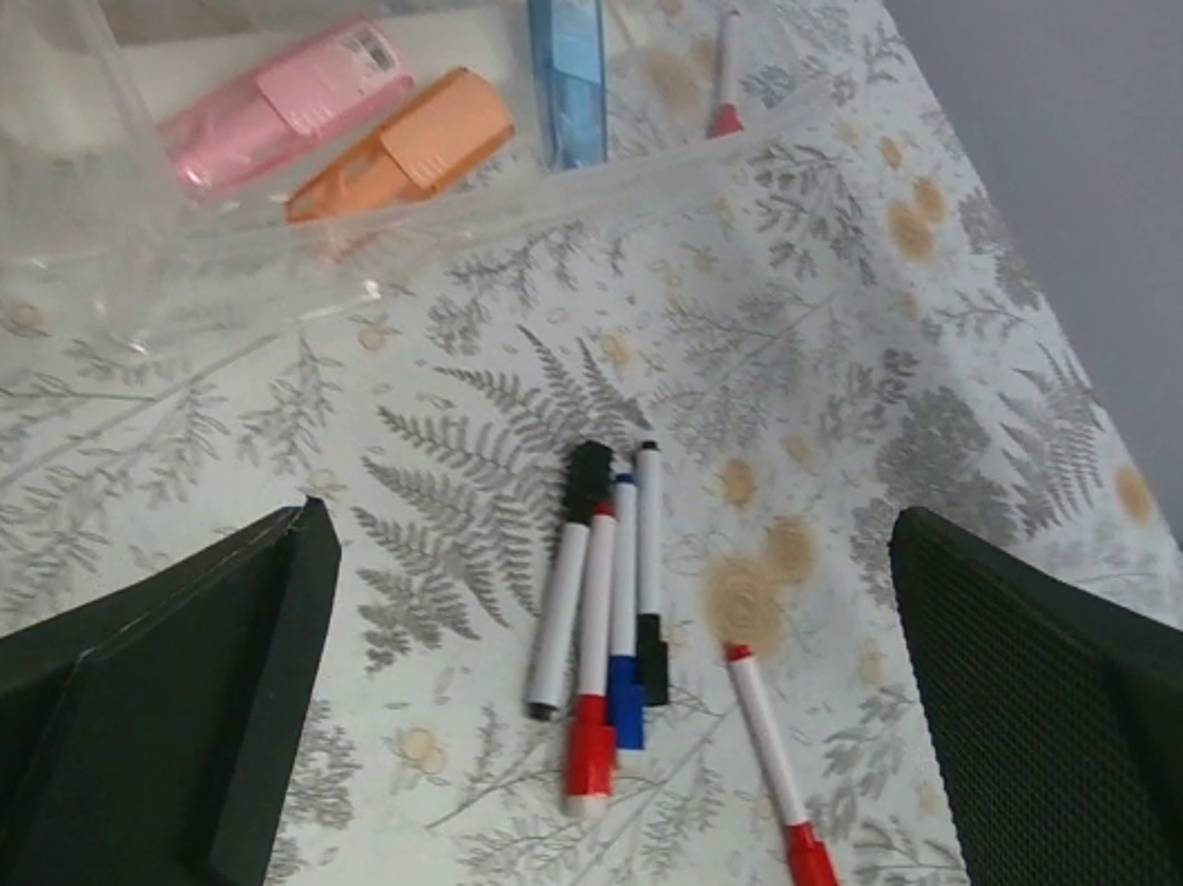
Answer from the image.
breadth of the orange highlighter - 2.3 cm
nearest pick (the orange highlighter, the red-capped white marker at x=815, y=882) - the orange highlighter
